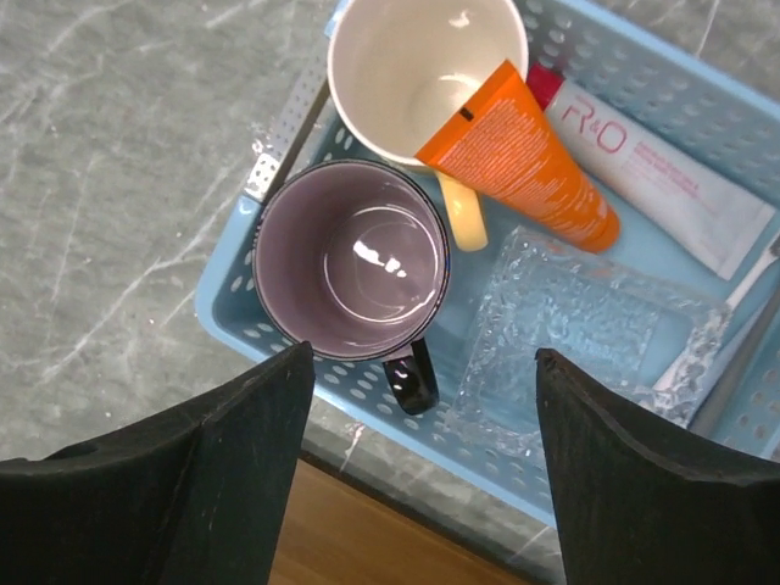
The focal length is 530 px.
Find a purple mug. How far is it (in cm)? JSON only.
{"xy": [350, 257], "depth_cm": 27.8}
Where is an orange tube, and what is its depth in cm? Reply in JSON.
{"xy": [518, 152], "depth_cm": 20.6}
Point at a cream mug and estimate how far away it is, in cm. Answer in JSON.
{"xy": [402, 61], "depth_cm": 22.2}
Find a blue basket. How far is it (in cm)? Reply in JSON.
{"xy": [768, 117], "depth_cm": 22.6}
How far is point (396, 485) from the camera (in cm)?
33.1
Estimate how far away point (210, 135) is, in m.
0.319
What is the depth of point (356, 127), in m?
0.213
